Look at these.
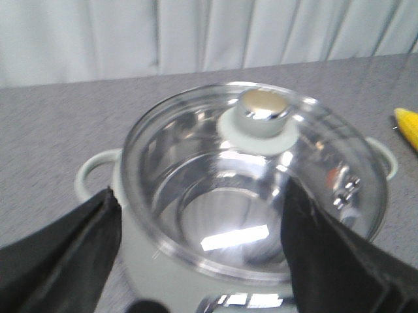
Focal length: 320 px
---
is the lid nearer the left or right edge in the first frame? Right
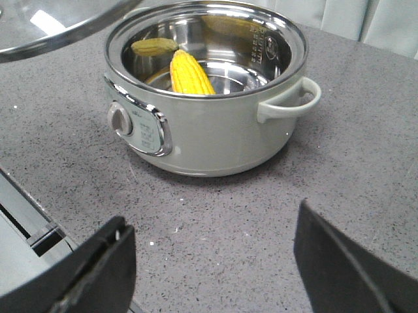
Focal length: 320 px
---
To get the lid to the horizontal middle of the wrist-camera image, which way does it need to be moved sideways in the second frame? Right
